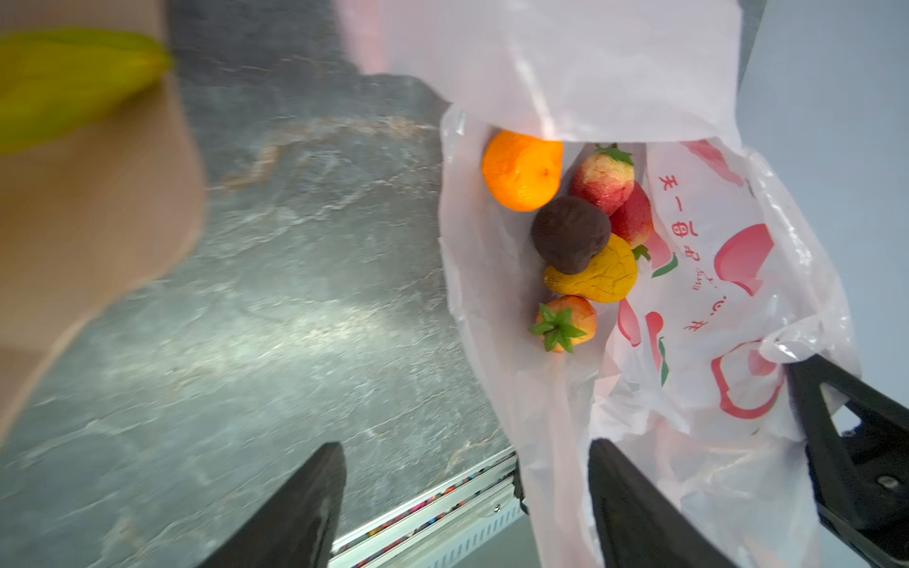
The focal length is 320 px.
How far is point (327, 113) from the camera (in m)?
0.171
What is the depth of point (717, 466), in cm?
19.2
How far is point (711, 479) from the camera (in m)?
0.193
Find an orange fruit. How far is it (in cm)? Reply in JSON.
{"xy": [521, 170], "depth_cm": 21.6}
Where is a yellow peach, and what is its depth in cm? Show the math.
Location: (601, 276)
Opposite edges: (562, 295), (634, 257)
Apparent size = sqrt((634 - 562)^2 + (295 - 257)^2) = 81 px
True size: about 7.1 cm
Depth = focal length * true size / apparent size = 320 * 7.1 / 81 = 28.0 cm
